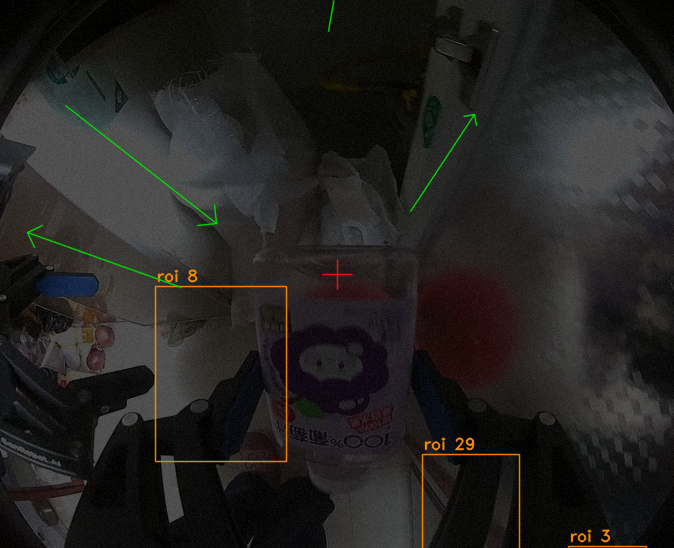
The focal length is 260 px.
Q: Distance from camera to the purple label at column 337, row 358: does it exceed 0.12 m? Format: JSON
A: {"estimate": false}
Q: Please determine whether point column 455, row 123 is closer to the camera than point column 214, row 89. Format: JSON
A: {"estimate": true}
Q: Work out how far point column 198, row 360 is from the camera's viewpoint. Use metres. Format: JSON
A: {"estimate_m": 0.633}
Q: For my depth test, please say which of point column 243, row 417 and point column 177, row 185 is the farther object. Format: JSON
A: {"estimate": "point column 177, row 185"}
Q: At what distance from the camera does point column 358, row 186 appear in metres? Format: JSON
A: {"estimate_m": 0.331}
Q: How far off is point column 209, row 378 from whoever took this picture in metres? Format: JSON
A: {"estimate_m": 0.616}
